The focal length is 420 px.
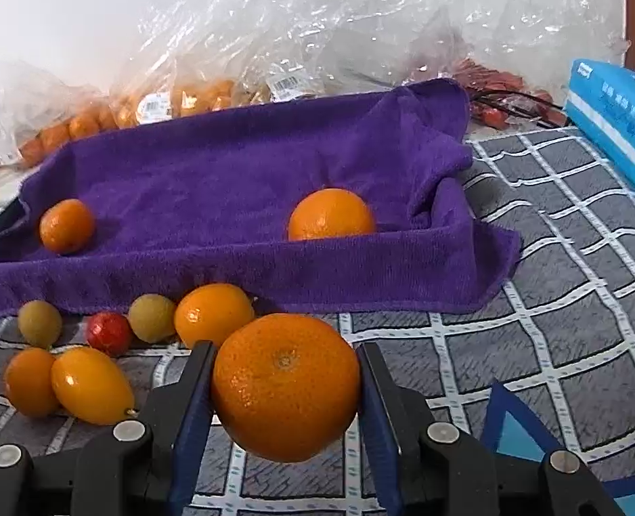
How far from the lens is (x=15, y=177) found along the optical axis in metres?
0.417

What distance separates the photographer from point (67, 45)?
469 mm

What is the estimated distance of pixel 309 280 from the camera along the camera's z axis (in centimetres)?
19.3

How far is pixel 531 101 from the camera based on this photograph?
1.152 ft

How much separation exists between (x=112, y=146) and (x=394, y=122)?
261 millimetres

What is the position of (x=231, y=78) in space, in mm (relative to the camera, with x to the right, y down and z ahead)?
(-95, -204, 436)

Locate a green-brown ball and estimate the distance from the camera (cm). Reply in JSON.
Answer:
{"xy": [38, 323], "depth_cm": 19.0}

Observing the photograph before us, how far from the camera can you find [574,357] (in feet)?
0.497

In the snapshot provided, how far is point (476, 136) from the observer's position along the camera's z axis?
331 mm

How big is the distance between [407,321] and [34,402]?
0.177m

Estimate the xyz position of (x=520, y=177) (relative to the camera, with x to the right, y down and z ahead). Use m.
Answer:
(0.148, -0.057, 0.273)

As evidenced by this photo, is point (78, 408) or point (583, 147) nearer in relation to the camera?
point (78, 408)

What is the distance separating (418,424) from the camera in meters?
0.085

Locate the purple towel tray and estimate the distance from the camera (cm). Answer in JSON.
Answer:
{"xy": [211, 254], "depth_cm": 18.9}

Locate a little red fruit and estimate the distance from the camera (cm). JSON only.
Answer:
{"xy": [109, 332], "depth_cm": 18.4}

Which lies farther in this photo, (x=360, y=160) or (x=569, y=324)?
(x=360, y=160)

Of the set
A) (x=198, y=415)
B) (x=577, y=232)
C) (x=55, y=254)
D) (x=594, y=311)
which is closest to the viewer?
(x=198, y=415)

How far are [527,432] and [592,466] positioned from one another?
0.032 m

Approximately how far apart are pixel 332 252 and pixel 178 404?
0.368 feet

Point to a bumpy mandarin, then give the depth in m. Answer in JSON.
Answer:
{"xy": [285, 385], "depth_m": 0.098}

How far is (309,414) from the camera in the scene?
9.6cm
